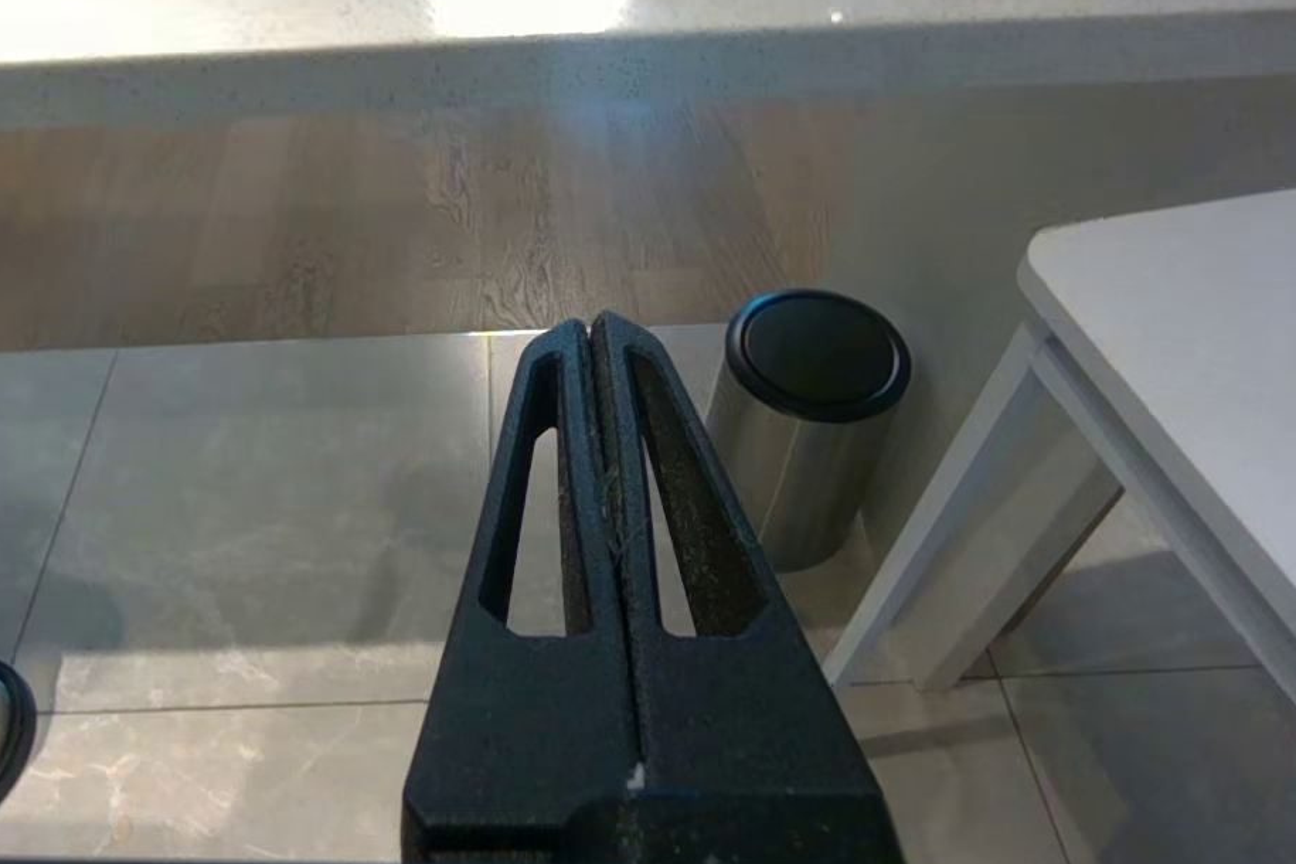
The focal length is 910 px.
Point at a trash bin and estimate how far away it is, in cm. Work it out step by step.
Pixel: (813, 378)
Endpoints: (714, 395), (876, 459)
Size in pixels = √((876 − 714)² + (459 − 395)²) = 174 px
Physical size ≈ 19.1 cm
Depth = focal length × physical size ÷ size in pixels = 910 × 19.1 ÷ 174 = 99.9 cm
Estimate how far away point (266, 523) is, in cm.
119.7
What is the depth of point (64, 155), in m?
1.72
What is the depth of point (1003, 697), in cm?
104.4
